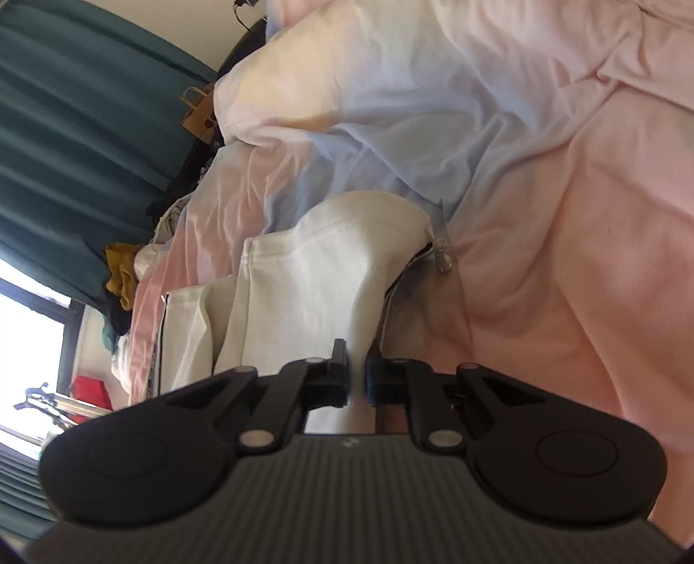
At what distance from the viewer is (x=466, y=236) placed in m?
0.182

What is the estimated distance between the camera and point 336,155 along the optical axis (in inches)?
12.66

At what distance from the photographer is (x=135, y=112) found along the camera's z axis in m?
1.278

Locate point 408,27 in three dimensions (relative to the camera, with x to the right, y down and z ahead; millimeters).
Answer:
(45, -200, 208)

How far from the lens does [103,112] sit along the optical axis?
3.784 ft

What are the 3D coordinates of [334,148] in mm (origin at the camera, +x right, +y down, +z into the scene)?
(-21, -129, 323)

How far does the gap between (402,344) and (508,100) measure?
7.10 inches

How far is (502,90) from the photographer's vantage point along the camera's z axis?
7.28 inches

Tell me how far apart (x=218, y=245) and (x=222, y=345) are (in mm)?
165

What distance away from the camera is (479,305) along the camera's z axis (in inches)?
6.28

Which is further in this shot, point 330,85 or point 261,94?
point 261,94

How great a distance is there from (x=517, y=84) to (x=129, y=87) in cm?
191.0

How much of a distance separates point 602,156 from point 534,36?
95mm

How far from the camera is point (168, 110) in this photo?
1406 millimetres

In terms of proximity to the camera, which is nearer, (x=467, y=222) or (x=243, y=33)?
(x=467, y=222)

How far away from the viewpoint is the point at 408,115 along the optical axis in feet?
0.835

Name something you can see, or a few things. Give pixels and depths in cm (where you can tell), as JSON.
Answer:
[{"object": "duvet", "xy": [564, 260], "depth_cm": 13.0}, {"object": "sweatpants", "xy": [316, 277]}]

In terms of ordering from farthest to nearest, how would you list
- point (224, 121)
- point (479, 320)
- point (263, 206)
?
1. point (224, 121)
2. point (263, 206)
3. point (479, 320)
